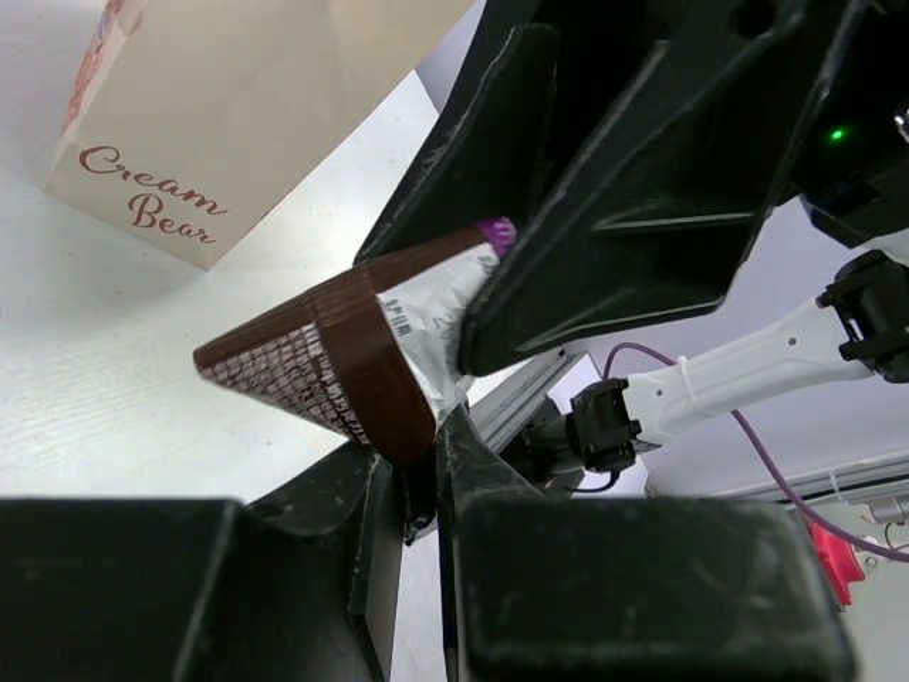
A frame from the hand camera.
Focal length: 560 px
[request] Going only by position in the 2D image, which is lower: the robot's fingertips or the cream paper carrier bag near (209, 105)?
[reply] the robot's fingertips
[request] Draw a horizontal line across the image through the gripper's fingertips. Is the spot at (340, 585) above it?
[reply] no
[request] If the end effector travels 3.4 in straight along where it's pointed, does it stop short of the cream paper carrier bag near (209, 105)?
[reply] yes
